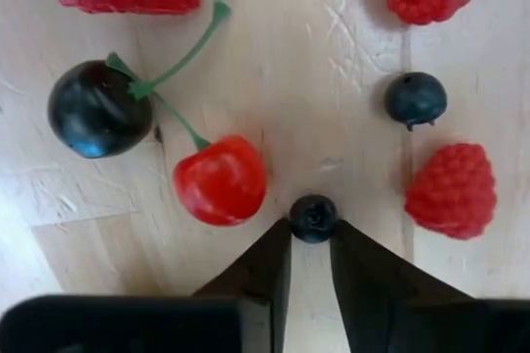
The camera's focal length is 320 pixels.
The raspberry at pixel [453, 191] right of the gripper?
yep
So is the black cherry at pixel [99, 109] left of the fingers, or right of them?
left
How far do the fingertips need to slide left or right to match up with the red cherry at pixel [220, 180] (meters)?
left 0.025 meters
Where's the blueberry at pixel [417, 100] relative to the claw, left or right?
right
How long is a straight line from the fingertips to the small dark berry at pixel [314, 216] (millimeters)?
15 millimeters
